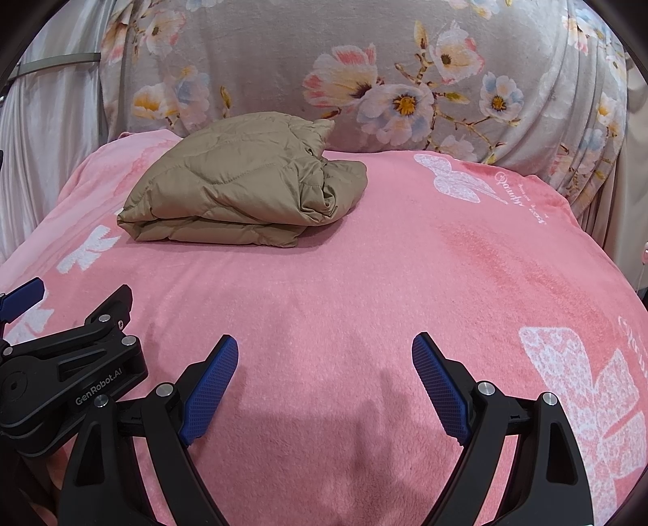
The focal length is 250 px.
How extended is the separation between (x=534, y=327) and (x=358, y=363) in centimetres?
18.3

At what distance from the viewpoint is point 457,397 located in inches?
2.69

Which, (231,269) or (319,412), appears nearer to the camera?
(319,412)

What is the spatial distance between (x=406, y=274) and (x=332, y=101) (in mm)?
511

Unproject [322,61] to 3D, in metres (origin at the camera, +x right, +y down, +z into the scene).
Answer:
(-0.007, -0.485, 0.428)

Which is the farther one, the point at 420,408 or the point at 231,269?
the point at 231,269

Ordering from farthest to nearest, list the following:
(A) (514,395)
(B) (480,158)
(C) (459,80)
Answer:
(B) (480,158) > (C) (459,80) > (A) (514,395)

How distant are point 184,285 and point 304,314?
11.5cm

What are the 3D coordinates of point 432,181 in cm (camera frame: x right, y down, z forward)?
(22.6, -19.1, 47.2)

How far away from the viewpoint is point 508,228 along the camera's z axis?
1.142 feet

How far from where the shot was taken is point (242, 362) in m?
0.151

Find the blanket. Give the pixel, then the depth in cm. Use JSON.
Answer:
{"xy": [445, 263], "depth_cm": 24.9}

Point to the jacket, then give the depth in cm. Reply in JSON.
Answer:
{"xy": [238, 181], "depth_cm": 22.3}

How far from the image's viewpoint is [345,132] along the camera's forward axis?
58.8cm

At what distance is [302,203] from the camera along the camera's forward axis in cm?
23.0

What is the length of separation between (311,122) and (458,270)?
34.1 cm

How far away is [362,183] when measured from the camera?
347 millimetres

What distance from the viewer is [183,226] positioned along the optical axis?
0.239 m

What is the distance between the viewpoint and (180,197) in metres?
0.214
